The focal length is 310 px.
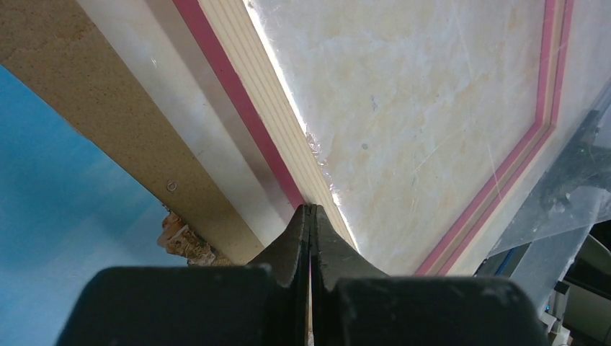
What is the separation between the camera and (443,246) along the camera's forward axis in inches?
11.72

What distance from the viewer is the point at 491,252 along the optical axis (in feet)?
1.327

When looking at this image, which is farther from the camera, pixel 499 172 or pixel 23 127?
pixel 499 172

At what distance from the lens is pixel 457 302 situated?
0.031 meters

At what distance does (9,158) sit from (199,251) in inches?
2.79

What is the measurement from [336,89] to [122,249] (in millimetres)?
120

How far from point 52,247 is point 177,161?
1.89 inches

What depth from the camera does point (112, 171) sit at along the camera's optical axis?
0.106 metres

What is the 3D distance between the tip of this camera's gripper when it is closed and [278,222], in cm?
2.3

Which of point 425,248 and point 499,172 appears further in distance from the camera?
point 499,172

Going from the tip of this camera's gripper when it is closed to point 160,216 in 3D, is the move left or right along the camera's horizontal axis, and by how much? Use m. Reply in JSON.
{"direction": "left", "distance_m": 0.058}

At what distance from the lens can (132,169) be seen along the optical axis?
0.110 metres

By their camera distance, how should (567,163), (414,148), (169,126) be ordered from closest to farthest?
(169,126) < (414,148) < (567,163)

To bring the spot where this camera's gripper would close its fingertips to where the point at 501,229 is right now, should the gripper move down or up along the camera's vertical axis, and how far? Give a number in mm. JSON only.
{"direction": "down", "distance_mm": 55}

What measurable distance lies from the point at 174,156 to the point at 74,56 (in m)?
0.043

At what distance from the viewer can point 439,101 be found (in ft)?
0.741

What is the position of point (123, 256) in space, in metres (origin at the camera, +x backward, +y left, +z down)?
(-0.116, 0.071, 0.031)

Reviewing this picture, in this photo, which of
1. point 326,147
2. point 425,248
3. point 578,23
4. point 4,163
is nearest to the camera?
point 4,163

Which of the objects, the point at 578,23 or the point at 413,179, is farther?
the point at 578,23

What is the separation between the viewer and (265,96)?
0.400ft

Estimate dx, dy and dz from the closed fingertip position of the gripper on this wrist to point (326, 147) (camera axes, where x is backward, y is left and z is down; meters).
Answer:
(-0.020, -0.008, -0.033)

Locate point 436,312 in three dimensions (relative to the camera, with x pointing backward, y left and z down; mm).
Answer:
(-31, -13, 14)

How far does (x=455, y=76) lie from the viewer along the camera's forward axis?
0.229 meters

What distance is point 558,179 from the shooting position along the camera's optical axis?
47.8 centimetres

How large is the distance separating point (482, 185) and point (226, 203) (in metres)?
0.285

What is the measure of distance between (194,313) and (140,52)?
0.102 m

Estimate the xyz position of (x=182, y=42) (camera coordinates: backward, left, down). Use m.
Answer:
(-0.111, 0.046, -0.047)
